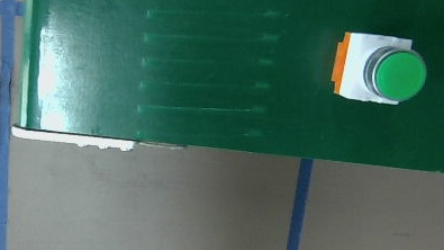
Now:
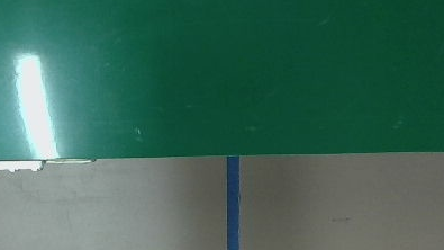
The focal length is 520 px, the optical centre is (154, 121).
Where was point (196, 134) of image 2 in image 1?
[292, 133]
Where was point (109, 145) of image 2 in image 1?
[205, 133]
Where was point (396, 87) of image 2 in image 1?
out of view
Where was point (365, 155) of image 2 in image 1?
[435, 175]
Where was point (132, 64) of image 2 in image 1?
[240, 56]
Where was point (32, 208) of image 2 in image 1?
[100, 186]
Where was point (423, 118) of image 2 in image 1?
out of view
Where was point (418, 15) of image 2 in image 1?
out of view
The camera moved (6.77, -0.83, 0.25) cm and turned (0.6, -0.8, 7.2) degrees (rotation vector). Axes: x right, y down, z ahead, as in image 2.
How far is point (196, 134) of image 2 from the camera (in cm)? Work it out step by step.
Match in image 1: (292, 133)
Lens distortion: small
Without the rotation = (292, 133) rotated by (-0.6, 0.8, -7.2) degrees = (301, 121)
Parallax in x = 301 - 196 = 105 px
Pixels from centre = 301 - 154 = 147 px
Depth = (focal length * move right - pixels from centre * move ahead) / parallax = (520 * 6.77 - 147 * 0.25) / 105 = (3520.4 - 36.75) / 105 = 3483.65 / 105 = 33.2 cm
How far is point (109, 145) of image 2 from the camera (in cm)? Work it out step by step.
Match in image 1: (205, 133)
Lens distortion: small
Without the rotation = (205, 133) rotated by (-0.6, 0.8, -7.2) degrees = (214, 132)
Parallax in x = 214 - 109 = 105 px
Pixels from centre = 214 - 154 = 60 px
Depth = (focal length * move right - pixels from centre * move ahead) / parallax = (520 * 6.77 - 60 * 0.25) / 105 = (3520.4 - 15) / 105 = 3505.4 / 105 = 33.4 cm
